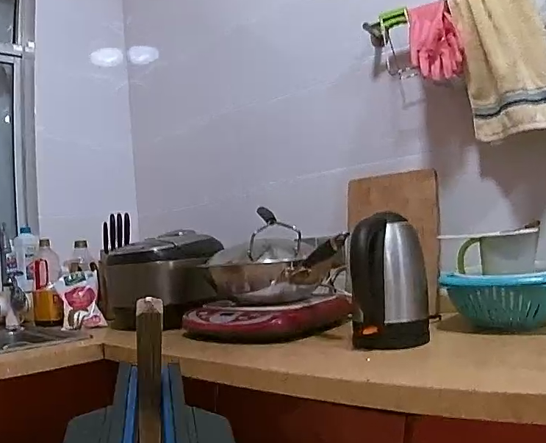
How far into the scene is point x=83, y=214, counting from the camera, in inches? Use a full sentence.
From where the picture was taken, point x=83, y=214 is about 62.5 inches away.

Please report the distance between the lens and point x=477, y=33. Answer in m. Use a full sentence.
The camera is separated from point x=477, y=33 by 0.918 metres.

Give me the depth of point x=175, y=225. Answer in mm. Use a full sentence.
Point x=175, y=225 is at a depth of 1646 millimetres.

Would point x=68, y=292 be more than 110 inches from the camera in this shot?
nope

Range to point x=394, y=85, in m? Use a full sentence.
Point x=394, y=85 is at a depth of 1.156 metres.

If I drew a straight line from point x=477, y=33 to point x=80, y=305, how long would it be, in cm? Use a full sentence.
The distance from point x=477, y=33 to point x=80, y=305 is 126.9 centimetres.

